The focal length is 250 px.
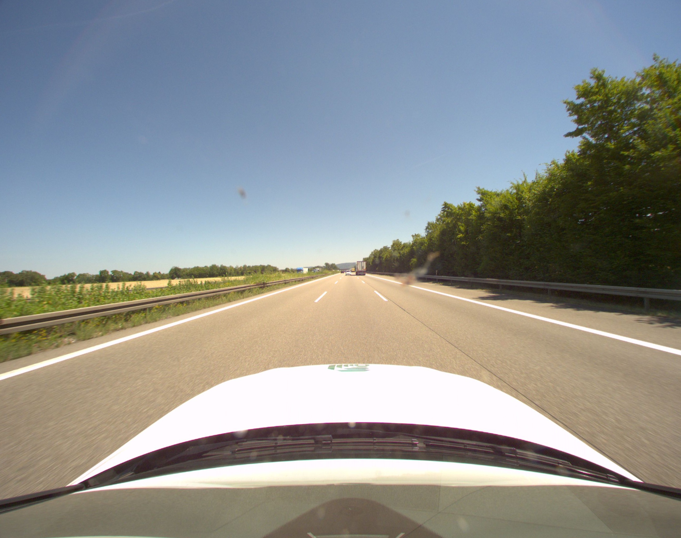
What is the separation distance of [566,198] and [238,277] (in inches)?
757

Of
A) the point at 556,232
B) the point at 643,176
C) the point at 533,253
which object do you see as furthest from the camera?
the point at 533,253

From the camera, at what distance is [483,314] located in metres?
8.25

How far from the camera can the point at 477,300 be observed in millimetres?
11707

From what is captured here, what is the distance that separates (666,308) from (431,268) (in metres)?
24.0

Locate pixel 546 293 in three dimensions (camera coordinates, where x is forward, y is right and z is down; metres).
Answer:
(15.05, 11.88, 1.49)

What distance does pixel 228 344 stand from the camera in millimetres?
5370

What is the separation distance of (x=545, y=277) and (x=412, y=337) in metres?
12.7

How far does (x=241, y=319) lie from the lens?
26.9 feet

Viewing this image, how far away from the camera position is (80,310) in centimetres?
638

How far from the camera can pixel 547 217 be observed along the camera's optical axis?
13985mm

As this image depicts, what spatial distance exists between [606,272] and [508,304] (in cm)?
492

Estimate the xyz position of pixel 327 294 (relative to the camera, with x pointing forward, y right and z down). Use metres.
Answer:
(16.17, -1.10, 1.71)

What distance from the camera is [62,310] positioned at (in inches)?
247

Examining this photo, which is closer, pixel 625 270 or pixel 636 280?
pixel 636 280

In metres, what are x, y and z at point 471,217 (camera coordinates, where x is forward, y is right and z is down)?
(22.47, 11.13, -4.38)

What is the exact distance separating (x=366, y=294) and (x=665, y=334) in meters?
11.9

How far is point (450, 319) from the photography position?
761 centimetres

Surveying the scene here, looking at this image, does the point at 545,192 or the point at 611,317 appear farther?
the point at 545,192

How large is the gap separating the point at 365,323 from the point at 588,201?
1276 cm

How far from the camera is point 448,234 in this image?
29661mm

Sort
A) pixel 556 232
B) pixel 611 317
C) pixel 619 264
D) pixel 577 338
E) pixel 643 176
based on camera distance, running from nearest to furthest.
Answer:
1. pixel 577 338
2. pixel 611 317
3. pixel 643 176
4. pixel 619 264
5. pixel 556 232

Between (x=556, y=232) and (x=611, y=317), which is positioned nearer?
(x=611, y=317)
